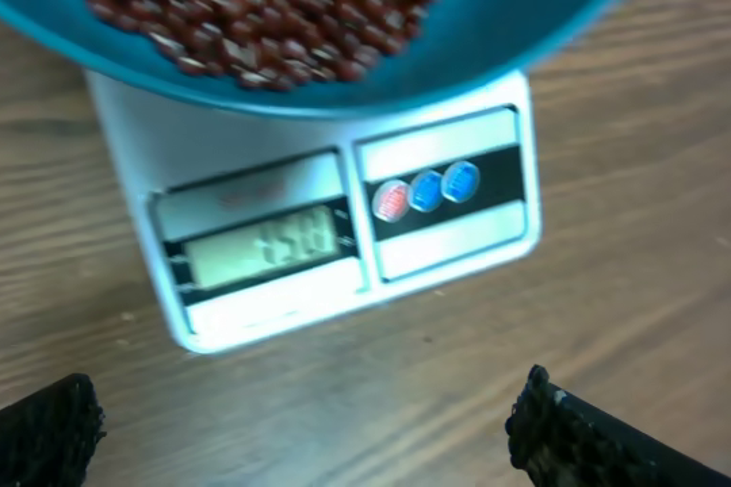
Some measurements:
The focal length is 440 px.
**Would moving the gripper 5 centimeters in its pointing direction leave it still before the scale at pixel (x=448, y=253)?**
Yes

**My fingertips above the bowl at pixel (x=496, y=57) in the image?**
No.

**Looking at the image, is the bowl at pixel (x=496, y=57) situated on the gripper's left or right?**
Going by the photo, right.

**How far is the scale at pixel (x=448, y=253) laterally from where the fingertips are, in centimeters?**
For the scale at pixel (x=448, y=253): 5.4 centimeters to the right.

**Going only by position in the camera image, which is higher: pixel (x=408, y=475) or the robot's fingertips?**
The robot's fingertips are higher in the camera image.

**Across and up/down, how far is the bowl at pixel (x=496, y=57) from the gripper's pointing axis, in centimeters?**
To center the bowl at pixel (x=496, y=57) on the tool axis, the gripper moves 3.7 centimeters to the right and 6.8 centimeters up.

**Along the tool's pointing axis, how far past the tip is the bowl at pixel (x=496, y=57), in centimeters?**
Something like 2.3 centimeters.

